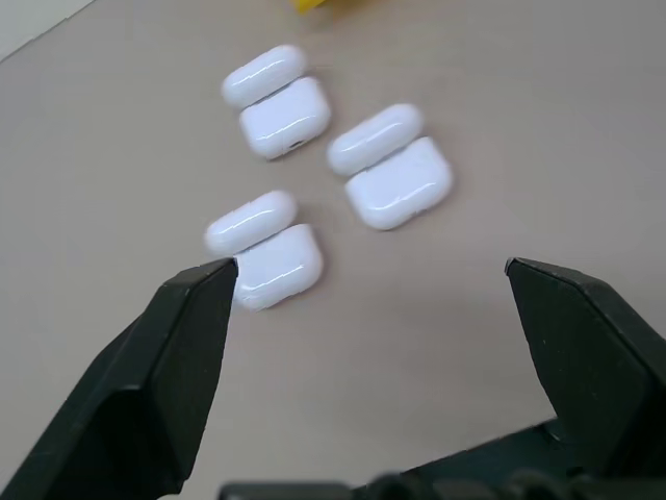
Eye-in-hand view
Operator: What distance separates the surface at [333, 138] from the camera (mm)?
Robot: 220
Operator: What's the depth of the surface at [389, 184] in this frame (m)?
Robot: 0.196
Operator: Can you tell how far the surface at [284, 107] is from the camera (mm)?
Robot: 213
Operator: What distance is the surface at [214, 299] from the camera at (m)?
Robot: 0.085
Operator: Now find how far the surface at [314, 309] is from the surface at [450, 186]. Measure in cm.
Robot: 8.7
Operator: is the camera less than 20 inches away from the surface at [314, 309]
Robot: Yep
